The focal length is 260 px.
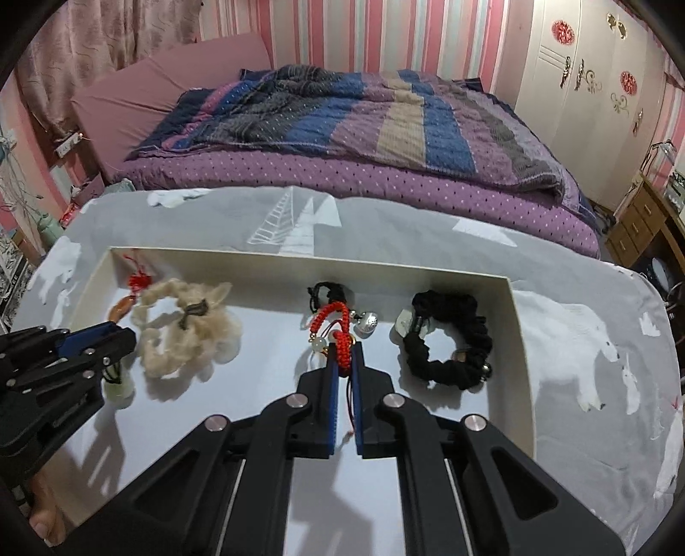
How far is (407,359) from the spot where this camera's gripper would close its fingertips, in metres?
0.047

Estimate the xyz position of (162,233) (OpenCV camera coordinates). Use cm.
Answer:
(-18.7, -4.9, 22.2)

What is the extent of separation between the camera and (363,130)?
83.0 cm

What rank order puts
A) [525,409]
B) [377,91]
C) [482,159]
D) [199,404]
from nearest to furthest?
[525,409] < [199,404] < [482,159] < [377,91]

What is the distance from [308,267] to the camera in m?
0.166

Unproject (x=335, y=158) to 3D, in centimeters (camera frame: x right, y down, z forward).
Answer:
(-2.5, -40.1, 79.2)

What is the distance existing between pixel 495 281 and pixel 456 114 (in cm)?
128.1

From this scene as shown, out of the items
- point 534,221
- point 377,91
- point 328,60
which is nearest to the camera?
point 534,221

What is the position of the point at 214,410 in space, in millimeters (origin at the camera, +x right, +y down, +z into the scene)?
(-80, 80, 135)

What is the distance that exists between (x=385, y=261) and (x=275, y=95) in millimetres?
1437

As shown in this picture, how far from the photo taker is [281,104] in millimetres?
1067

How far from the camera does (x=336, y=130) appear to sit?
2.720 ft

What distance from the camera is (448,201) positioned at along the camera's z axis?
2.351 feet

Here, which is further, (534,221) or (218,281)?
(534,221)

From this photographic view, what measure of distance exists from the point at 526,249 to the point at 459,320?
0.135 metres

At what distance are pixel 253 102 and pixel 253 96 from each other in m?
0.049

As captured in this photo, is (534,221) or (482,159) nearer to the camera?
(534,221)

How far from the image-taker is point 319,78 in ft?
3.791

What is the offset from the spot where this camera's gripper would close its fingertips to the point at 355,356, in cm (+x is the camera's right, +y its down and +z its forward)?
(0.4, -0.5, -2.2)

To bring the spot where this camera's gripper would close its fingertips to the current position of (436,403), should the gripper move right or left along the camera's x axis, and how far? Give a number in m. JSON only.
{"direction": "right", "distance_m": 0.055}

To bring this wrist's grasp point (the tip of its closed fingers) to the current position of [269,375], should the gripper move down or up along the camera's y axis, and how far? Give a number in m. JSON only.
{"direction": "down", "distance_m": 0.022}

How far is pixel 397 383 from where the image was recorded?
14.9 cm

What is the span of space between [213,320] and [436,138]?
0.947 m

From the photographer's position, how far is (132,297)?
174mm

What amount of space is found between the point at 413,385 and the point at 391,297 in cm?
6.0

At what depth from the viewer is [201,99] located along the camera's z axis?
102.8cm

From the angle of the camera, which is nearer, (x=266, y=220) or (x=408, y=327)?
(x=408, y=327)
